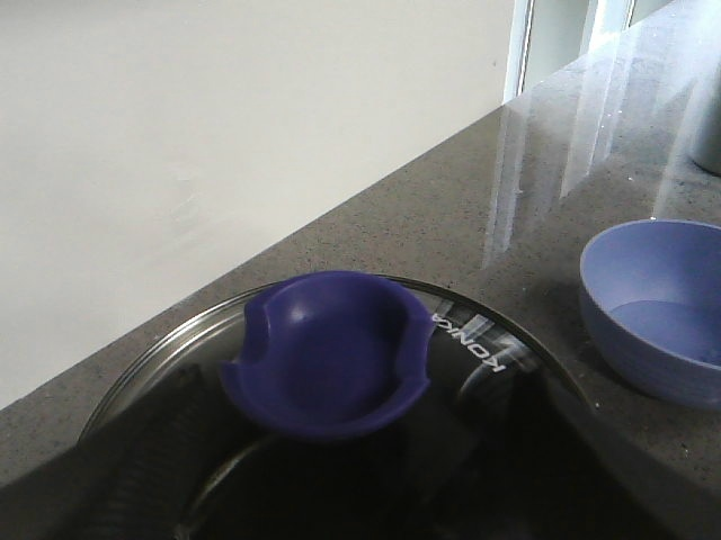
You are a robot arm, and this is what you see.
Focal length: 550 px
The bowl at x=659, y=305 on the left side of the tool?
No
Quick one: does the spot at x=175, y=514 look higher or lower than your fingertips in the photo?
The spot at x=175, y=514 is lower in the photo.
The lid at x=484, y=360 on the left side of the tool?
No
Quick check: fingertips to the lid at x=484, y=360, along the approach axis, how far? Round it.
Around 7 centimetres to go.
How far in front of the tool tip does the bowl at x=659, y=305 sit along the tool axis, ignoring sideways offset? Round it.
27 centimetres along the approach axis.
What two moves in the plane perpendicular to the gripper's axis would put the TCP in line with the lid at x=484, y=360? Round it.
Go 4 centimetres to the right and 3 centimetres down.
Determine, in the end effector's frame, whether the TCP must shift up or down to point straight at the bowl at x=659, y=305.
Move the gripper down.
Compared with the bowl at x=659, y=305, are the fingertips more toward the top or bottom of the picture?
The fingertips are closer to the bottom edge than the bowl at x=659, y=305.
